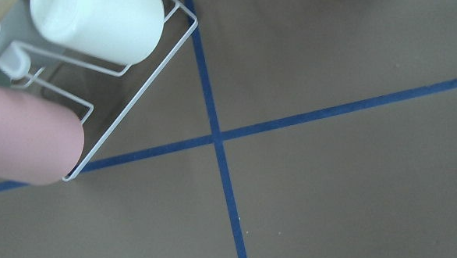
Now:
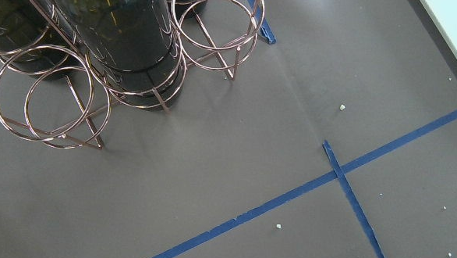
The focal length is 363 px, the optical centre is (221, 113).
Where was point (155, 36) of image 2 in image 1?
out of view
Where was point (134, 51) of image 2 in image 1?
out of view
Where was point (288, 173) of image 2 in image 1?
out of view
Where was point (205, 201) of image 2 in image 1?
[431, 54]
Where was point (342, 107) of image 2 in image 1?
out of view
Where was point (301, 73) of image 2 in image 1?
out of view
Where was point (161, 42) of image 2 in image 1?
out of view
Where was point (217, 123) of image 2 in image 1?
out of view
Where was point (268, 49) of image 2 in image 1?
out of view
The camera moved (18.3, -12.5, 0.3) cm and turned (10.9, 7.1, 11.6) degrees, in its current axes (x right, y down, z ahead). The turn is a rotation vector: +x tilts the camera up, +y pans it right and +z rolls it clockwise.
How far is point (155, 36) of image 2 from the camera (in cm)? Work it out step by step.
Same point in image 1: out of view, so can't triangulate
Depth by eye ≈ 28.9 cm
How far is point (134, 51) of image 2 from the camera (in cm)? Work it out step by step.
Same point in image 1: out of view, so can't triangulate
Depth by eye ≈ 29.0 cm
